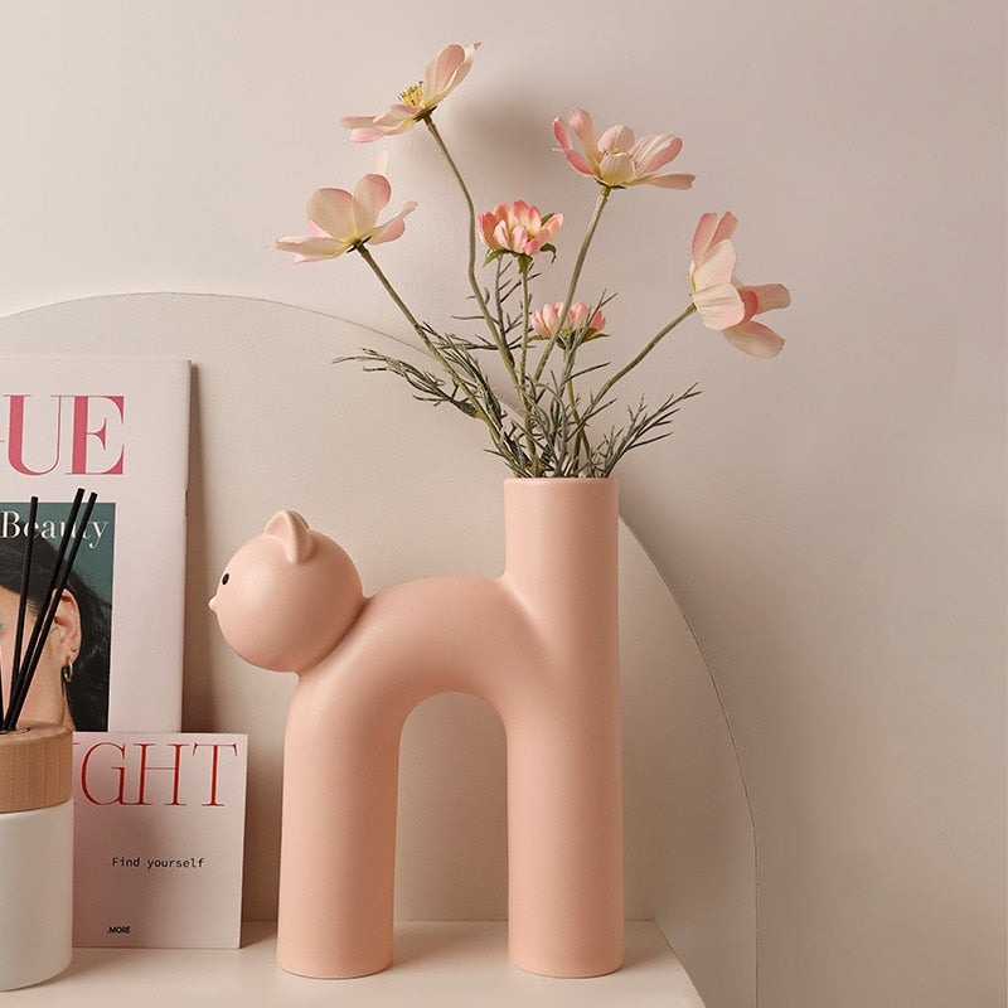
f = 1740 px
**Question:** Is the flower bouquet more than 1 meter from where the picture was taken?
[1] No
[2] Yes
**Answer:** [1] No

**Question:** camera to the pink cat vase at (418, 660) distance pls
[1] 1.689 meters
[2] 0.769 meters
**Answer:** [2] 0.769 meters

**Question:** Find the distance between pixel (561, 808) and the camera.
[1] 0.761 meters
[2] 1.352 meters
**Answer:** [1] 0.761 meters

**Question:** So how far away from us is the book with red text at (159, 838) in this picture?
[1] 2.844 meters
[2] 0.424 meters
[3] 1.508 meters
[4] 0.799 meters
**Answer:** [4] 0.799 meters

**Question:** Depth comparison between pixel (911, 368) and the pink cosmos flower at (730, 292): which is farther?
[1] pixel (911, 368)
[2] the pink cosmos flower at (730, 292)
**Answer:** [1] pixel (911, 368)

